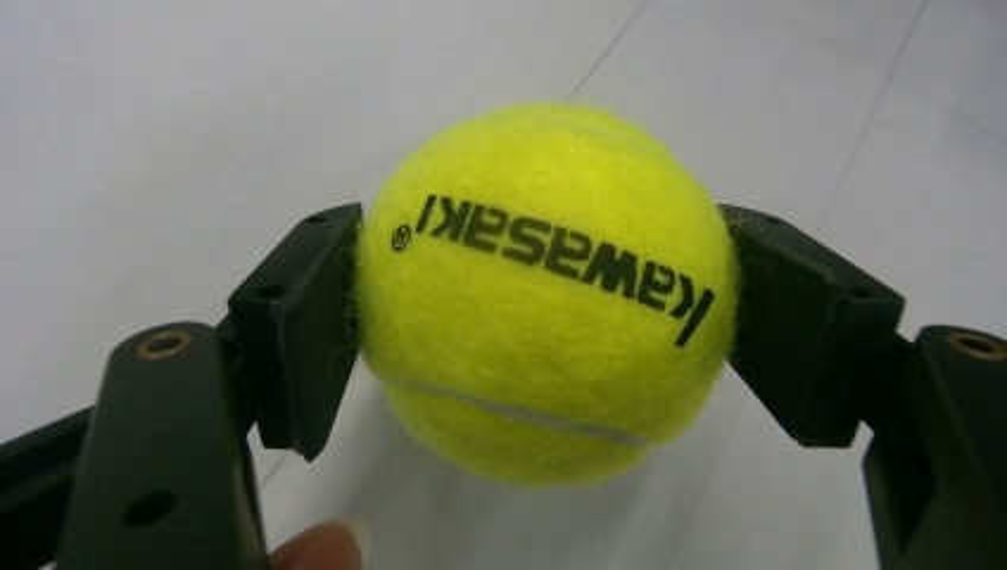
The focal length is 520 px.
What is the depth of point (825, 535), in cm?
13.0
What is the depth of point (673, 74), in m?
0.181
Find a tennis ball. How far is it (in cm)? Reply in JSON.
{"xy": [547, 255], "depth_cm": 7.6}
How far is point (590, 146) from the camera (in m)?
0.081
